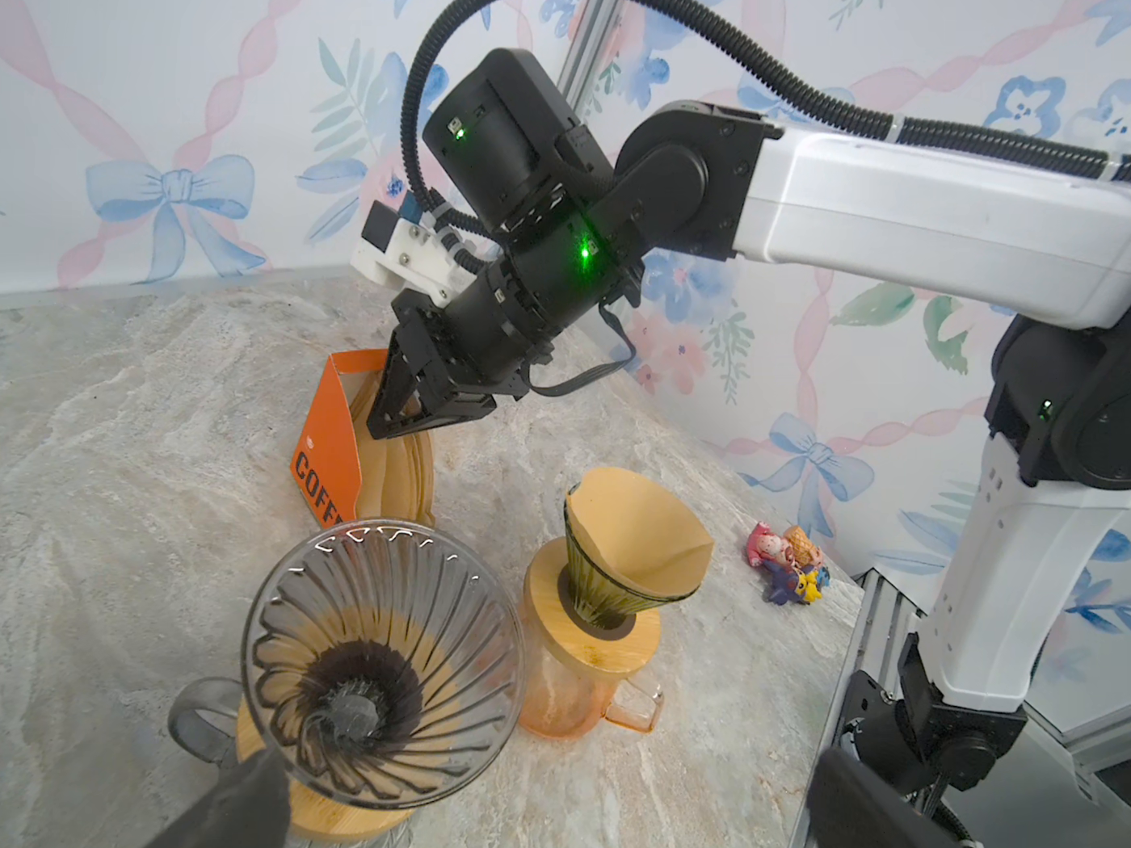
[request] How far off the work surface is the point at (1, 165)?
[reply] 3.5 inches
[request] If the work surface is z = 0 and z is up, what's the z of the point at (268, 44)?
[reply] 8.0 inches
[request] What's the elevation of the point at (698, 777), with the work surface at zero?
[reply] 0.0 inches
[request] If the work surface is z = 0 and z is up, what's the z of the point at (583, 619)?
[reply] 4.0 inches
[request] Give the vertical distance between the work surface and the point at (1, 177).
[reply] 3.1 inches
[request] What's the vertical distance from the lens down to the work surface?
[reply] 14.8 inches
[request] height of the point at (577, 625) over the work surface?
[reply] 4.0 inches
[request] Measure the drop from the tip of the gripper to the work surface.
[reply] 11.2 inches
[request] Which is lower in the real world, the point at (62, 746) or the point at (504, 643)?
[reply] the point at (62, 746)
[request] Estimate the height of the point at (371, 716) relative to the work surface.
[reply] 3.9 inches
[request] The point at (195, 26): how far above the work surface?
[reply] 8.0 inches
